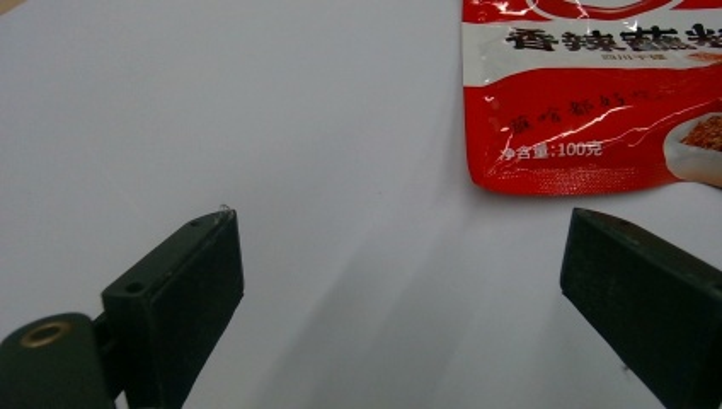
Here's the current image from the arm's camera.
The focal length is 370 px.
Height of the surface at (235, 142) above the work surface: 0 in.
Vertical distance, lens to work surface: 5 in.
